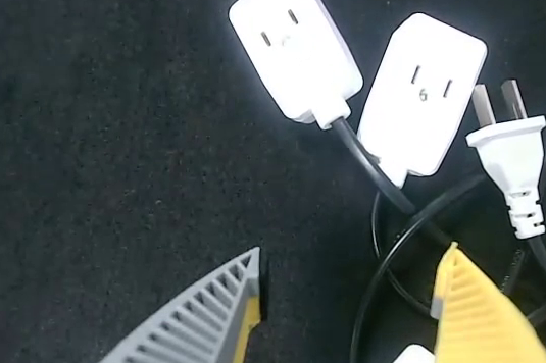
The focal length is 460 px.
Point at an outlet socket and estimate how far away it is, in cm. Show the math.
Location: (292, 45)
Opposite edges: (258, 73), (336, 27)
Size in pixels = sqrt((336 - 258)**2 + (73 - 27)**2) = 91 px
Physical size ~ 3.1 cm
Depth = focal length * physical size / size in pixels = 460 * 3.1 / 91 = 15.7 cm
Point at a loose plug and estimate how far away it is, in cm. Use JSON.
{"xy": [510, 151], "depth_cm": 14.9}
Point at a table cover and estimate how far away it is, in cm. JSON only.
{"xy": [96, 105], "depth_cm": 17.5}
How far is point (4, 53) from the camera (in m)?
0.180
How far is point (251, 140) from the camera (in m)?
0.172
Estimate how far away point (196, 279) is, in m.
0.163
